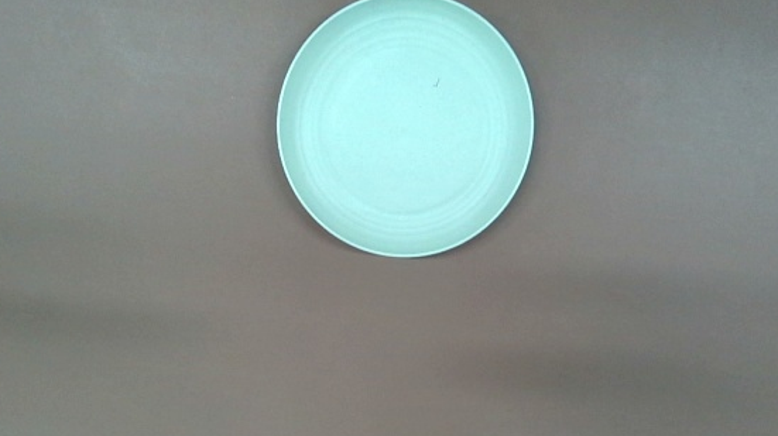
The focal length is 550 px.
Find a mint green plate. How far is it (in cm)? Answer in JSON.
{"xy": [405, 126], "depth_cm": 49.8}
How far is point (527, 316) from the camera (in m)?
0.541
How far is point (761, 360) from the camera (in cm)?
54.3
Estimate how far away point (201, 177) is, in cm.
51.8
